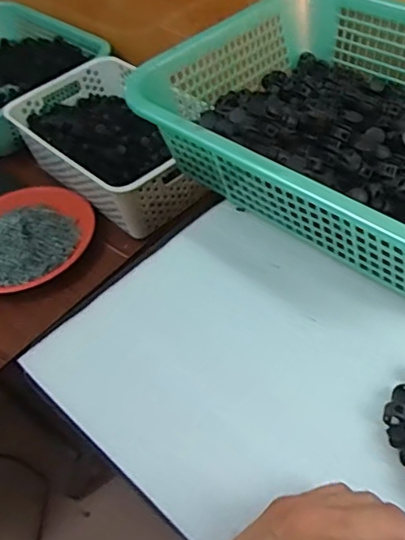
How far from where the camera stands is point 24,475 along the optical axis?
4.146 ft

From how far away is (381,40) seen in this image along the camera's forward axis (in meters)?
0.621

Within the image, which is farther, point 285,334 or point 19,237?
point 19,237

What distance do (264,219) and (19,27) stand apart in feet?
3.043

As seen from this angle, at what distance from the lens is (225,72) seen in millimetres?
606

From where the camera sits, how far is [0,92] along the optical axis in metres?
1.139

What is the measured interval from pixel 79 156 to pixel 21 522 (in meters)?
0.739

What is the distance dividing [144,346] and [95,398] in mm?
51

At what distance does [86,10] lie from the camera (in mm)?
1183

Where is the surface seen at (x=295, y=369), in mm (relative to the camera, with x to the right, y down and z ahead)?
(70, 73, 436)

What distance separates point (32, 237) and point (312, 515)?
2.050 feet

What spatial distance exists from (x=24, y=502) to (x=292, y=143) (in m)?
1.001

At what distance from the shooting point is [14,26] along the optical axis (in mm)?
1232

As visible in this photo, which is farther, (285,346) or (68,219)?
(68,219)

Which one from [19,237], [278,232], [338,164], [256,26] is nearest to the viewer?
[338,164]

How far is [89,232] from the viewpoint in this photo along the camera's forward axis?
2.792ft

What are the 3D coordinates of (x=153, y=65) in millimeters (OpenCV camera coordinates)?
(-45, -193, 546)

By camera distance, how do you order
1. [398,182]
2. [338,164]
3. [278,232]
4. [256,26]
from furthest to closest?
[256,26] → [278,232] → [338,164] → [398,182]

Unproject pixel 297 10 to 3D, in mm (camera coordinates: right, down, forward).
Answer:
(106, -292, 628)

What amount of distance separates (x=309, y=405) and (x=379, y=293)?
11.0 centimetres

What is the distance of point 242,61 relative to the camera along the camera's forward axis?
2.017 ft

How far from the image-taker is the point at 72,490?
1200 millimetres

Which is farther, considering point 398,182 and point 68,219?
point 68,219
